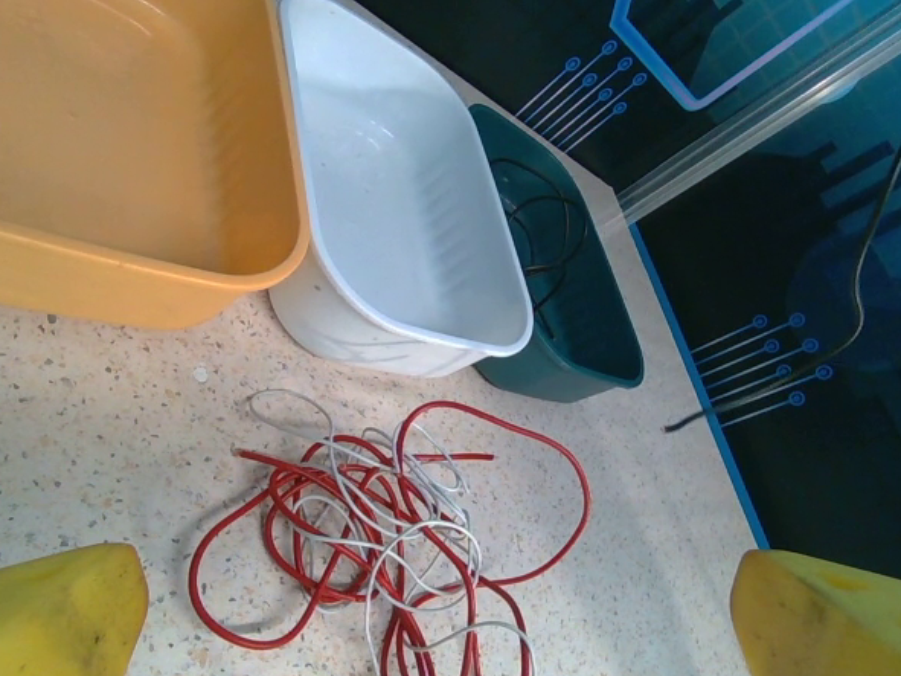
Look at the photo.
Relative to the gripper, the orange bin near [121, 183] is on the left.
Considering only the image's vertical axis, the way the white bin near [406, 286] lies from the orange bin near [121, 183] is down.
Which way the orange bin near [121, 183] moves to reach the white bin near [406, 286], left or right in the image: right.
